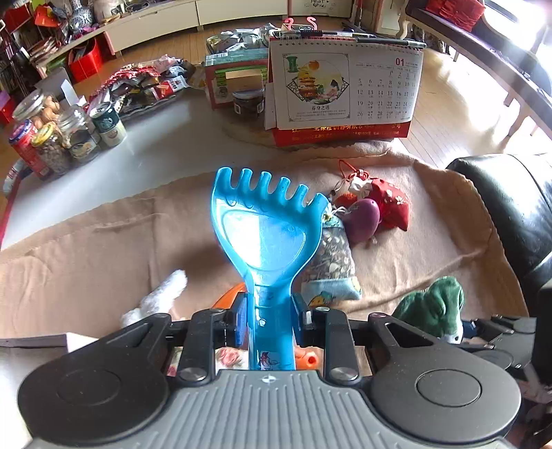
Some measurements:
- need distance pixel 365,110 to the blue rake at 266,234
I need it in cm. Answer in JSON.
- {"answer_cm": 30.6}
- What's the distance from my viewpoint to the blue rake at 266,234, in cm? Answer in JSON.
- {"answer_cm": 16.1}
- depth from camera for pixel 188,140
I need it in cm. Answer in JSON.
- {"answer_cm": 46.3}
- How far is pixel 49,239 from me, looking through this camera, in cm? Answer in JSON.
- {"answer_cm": 36.1}
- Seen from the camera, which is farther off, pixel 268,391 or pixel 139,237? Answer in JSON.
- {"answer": "pixel 139,237"}
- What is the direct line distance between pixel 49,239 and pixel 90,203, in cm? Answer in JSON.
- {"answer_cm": 11.6}
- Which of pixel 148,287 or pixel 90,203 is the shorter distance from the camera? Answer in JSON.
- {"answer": "pixel 148,287"}
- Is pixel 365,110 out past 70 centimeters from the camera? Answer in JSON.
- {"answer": false}
